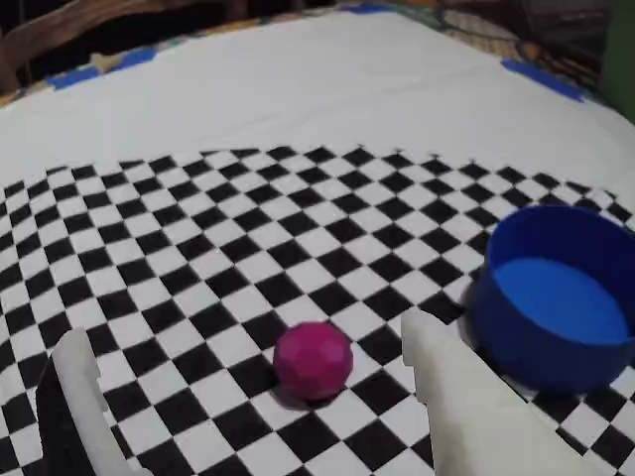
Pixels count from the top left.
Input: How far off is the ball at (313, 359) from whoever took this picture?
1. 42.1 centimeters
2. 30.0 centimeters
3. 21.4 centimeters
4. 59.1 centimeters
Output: 3
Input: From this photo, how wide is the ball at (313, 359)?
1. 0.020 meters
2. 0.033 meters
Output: 2
